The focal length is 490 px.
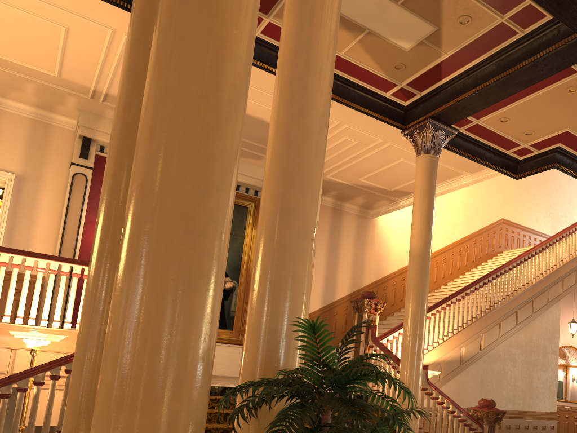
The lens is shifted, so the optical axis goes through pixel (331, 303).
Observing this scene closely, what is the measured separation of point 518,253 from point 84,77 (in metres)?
12.7

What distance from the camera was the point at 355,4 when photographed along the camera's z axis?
229 inches

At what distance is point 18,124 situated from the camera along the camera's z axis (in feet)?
30.3

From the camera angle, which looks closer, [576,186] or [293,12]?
[293,12]

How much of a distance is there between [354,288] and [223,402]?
11156mm

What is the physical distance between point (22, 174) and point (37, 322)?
110 inches

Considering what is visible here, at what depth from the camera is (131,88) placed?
233 centimetres

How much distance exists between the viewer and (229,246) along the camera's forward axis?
11.1 meters

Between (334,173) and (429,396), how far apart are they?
233 inches

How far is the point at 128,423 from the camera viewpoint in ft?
4.70

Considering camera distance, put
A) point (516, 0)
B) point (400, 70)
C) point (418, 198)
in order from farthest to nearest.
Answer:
point (418, 198) > point (400, 70) > point (516, 0)

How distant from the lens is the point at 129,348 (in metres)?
1.47

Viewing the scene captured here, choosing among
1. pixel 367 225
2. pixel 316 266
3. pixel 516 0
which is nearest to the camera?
pixel 516 0

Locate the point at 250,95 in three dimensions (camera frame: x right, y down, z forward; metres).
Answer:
(-1.34, -3.50, 8.25)

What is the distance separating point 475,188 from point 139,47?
49.6 feet

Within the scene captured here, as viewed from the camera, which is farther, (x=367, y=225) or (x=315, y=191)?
(x=367, y=225)

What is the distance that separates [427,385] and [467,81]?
449 centimetres

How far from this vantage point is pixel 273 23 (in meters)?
6.29

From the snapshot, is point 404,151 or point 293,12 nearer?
point 293,12

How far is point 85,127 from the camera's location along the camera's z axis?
9.28 m

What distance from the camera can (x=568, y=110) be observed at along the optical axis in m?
7.67

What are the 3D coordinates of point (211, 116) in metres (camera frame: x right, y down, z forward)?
(-0.39, -0.61, 1.59)

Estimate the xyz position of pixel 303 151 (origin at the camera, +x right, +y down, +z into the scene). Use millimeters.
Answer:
(-145, -855, 2758)
